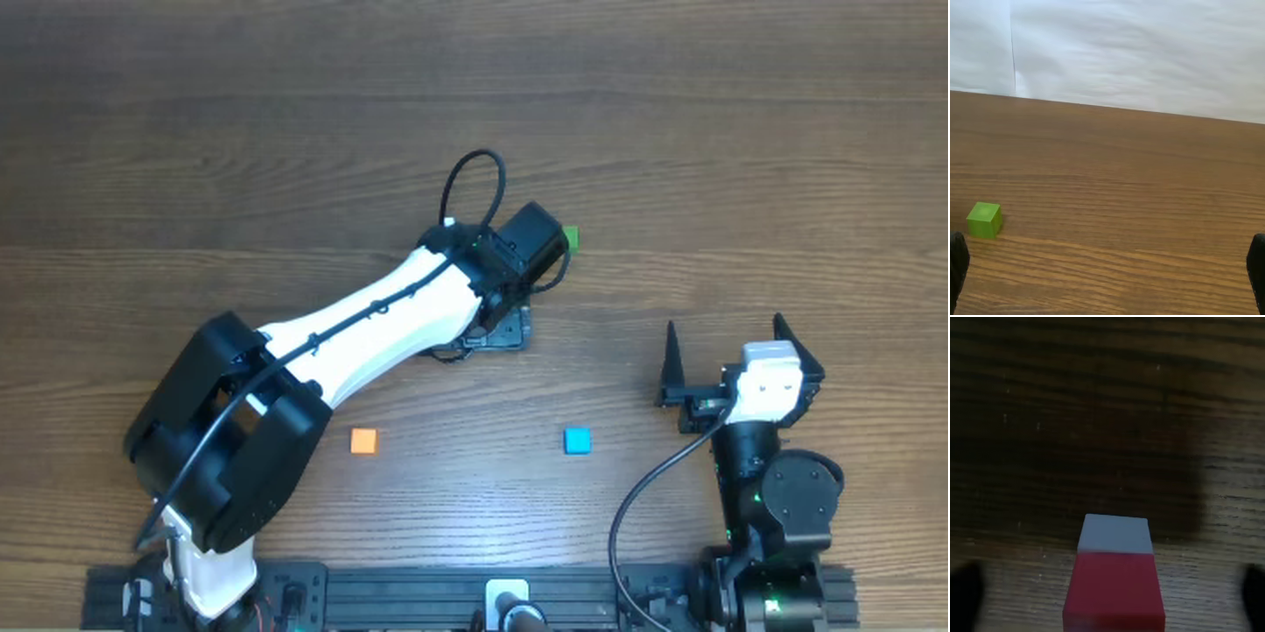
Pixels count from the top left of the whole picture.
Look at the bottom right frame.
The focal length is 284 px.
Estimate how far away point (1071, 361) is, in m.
0.102
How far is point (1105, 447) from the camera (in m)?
0.111
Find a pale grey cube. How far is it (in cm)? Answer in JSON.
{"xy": [1114, 534], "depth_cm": 10.5}
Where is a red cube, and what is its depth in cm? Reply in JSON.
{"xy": [1114, 601], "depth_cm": 7.3}
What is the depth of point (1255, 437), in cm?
10.8
